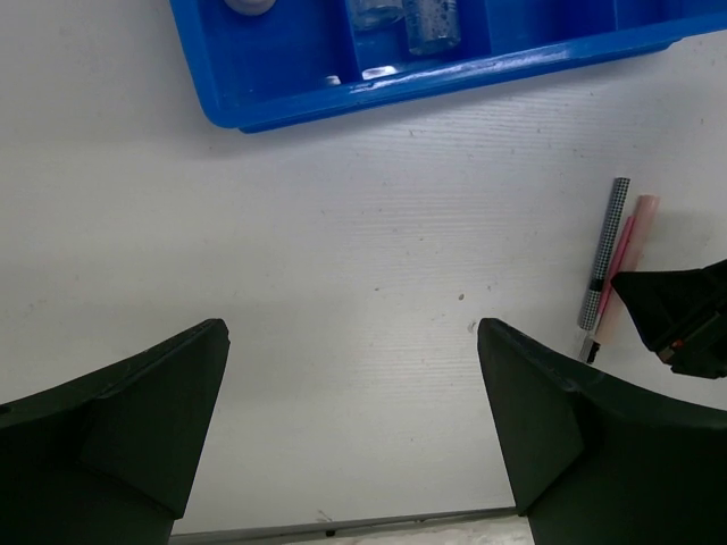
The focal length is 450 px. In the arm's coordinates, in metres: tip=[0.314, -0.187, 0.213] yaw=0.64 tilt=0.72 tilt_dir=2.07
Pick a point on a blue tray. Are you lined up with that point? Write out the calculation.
Blue tray: at (291, 65)
Spot straight below the gripper: (329, 255)
Offset right in the picture ≈ -0.024 m
Offset up in the picture ≈ 0.137 m
Picture right, in the arm's axes = (cos(yaw), sin(yaw)) = (cos(0.64), sin(0.64)) = (0.802, 0.597)
Picture up, in the arm's axes = (-sin(yaw), cos(yaw)) = (-0.597, 0.802)
Move = offset right × picture right + offset up × picture up = -0.024 × (0.802, 0.597) + 0.137 × (-0.597, 0.802) = (-0.101, 0.096) m
Goal = tip + move = (0.314, -0.187) + (-0.101, 0.096) = (0.213, -0.091) m
Distance to move = √((-0.101)² + 0.096²) = 0.139 m
Lined up (within 0.02 m)? 0.139 ≥ 0.02, so no
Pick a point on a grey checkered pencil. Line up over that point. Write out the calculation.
Grey checkered pencil: at (588, 311)
Spot straight below the gripper: (329, 255)
Offset right in the picture ≈ 0.220 m
Offset up in the picture ≈ -0.053 m
Picture right, in the arm's axes = (cos(yaw), sin(yaw)) = (cos(0.64), sin(0.64)) = (0.802, 0.597)
Picture up, in the arm's axes = (-sin(yaw), cos(yaw)) = (-0.597, 0.802)
Move = offset right × picture right + offset up × picture up = 0.220 × (0.802, 0.597) + (-0.053) × (-0.597, 0.802) = (0.208, 0.089) m
Goal = tip + move = (0.314, -0.187) + (0.208, 0.089) = (0.522, -0.098) m
Distance to move = √(0.208² + 0.089²) = 0.226 m
Already lined up (within 0.02 m)? 0.226 ≥ 0.02, so no
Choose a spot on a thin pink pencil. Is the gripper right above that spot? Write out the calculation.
Thin pink pencil: at (625, 239)
Spot straight below the gripper: (329, 255)
Offset right in the picture ≈ 0.246 m
Offset up in the picture ≈ 0.009 m
Picture right, in the arm's axes = (cos(yaw), sin(yaw)) = (cos(0.64), sin(0.64)) = (0.802, 0.597)
Picture up, in the arm's axes = (-sin(yaw), cos(yaw)) = (-0.597, 0.802)
Move = offset right × picture right + offset up × picture up = 0.246 × (0.802, 0.597) + 0.009 × (-0.597, 0.802) = (0.192, 0.154) m
Goal = tip + move = (0.314, -0.187) + (0.192, 0.154) = (0.506, -0.033) m
Distance to move = √(0.192² + 0.154²) = 0.246 m
Lined up (within 0.02 m)? 0.246 ≥ 0.02, so no
